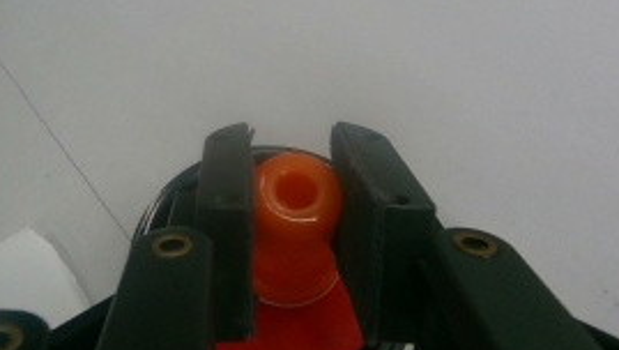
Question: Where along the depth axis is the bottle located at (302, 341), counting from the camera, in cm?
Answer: 11.2 cm.

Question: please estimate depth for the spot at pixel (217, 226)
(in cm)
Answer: 7.5 cm.

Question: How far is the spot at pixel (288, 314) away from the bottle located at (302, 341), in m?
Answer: 0.019 m.

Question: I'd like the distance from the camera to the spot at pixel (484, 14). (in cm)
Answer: 20.4 cm.

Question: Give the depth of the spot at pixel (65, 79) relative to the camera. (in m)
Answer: 0.161 m.

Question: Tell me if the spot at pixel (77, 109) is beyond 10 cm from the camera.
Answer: Yes.

